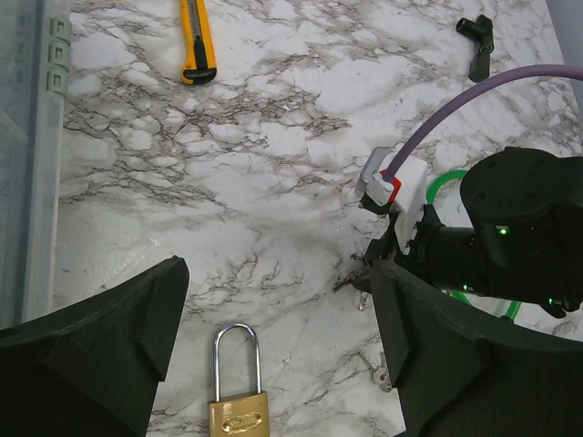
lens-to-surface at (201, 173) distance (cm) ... 37.4
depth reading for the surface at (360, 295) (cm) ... 42.1
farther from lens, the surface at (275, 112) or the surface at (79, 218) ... surface at (275, 112)
